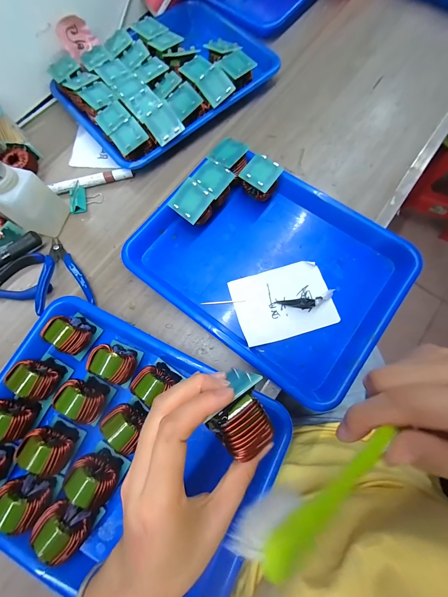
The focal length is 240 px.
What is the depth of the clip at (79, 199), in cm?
37.3
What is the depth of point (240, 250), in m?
0.31
